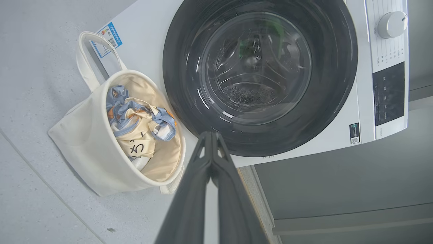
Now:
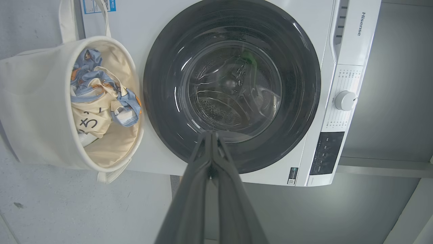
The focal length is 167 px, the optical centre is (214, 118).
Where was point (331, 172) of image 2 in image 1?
[402, 114]
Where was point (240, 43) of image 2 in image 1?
[242, 16]
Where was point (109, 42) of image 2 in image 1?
[127, 74]
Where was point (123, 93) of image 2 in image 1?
[156, 112]
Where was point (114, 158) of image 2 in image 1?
[168, 170]
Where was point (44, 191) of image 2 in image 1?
[127, 213]
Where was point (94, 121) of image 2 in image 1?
[141, 145]
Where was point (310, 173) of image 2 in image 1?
[376, 124]
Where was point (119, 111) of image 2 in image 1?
[158, 129]
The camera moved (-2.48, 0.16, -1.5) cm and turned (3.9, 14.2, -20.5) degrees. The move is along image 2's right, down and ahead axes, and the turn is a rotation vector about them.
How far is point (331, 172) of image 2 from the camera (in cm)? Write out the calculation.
In image 1: (402, 114)
Lens distortion: too large to triangulate
Depth by eye: about 52.2 cm
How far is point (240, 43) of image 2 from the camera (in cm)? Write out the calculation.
In image 1: (242, 16)
Lens distortion: small
Corrected for the turn = (242, 16) rotated by (-3.9, -14.2, 20.5) degrees = (231, 42)
Parallax in x = 231 - 240 = -9 px, too small to triangulate
Depth by eye: about 45.5 cm
